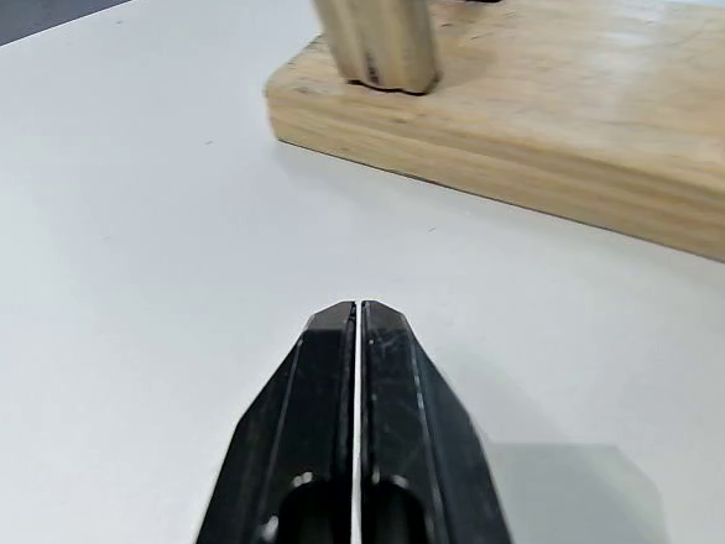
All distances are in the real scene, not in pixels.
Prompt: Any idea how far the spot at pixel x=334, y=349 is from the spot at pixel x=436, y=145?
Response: 4.3 inches.

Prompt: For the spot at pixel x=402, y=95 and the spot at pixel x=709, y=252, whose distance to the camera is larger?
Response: The spot at pixel x=402, y=95.

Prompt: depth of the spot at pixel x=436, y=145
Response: 6.0 inches.

